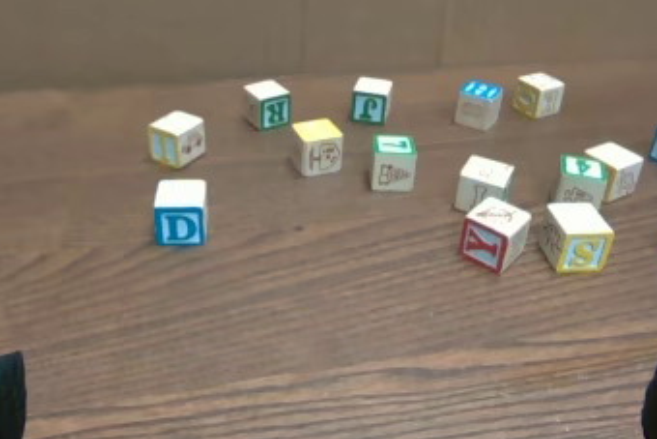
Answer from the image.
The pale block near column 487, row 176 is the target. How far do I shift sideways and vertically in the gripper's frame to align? Right: 11.7 cm, then down: 12.0 cm.
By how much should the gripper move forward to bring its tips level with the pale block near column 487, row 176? Around 29.9 cm.
